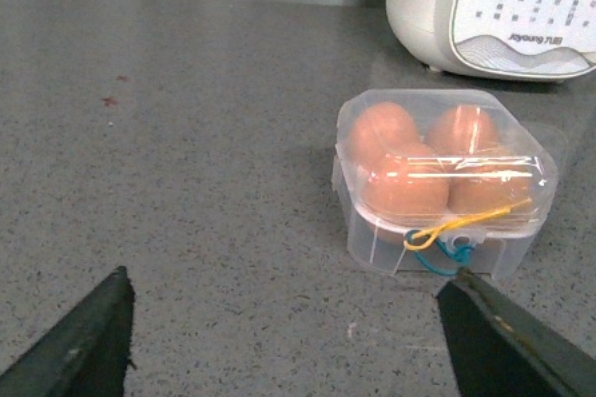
### If you ran np.fliplr on the photo, which side would the egg near (x=405, y=189) appear on, right or left?
left

### If the egg near (x=405, y=189) were knocked straight sideways toward the farther of the photo's left and right edges, which edge would it head for, left or right?
left

